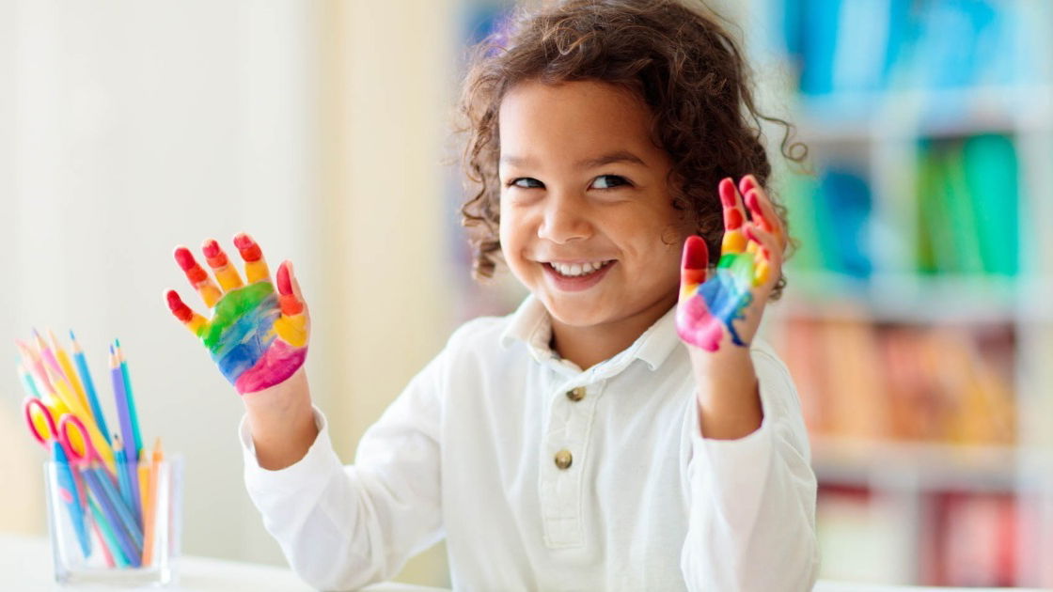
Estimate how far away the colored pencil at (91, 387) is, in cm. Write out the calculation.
Opposite edges: (70, 330), (108, 444)
Actual span across the view ≈ 6.9 cm
Apparent span = sqrt((108 - 70)^2 + (444 - 330)^2) = 120 px
Focal length ≈ 2330 px
Depth = focal length * actual span / apparent span = 2330 * 6.9 / 120 = 134.0 cm
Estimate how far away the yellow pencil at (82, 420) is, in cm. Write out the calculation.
Opposite edges: (54, 356), (109, 475)
Actual span across the view ≈ 7.6 cm
Apparent span = sqrt((109 - 54)^2 + (475 - 356)^2) = 131 px
Depth = focal length * actual span / apparent span = 2330 * 7.6 / 131 = 135.2 cm
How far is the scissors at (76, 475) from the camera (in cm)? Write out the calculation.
Opposite edges: (39, 398), (111, 566)
Actual span across the view ≈ 10.4 cm
Apparent span = sqrt((111 - 39)^2 + (566 - 398)^2) = 183 px
Depth = focal length * actual span / apparent span = 2330 * 10.4 / 183 = 132.4 cm
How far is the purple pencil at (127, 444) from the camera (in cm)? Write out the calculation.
Opposite edges: (119, 342), (129, 509)
Actual span across the view ≈ 9.7 cm
Apparent span = sqrt((129 - 119)^2 + (509 - 342)^2) = 167 px
Depth = focal length * actual span / apparent span = 2330 * 9.7 / 167 = 135.3 cm
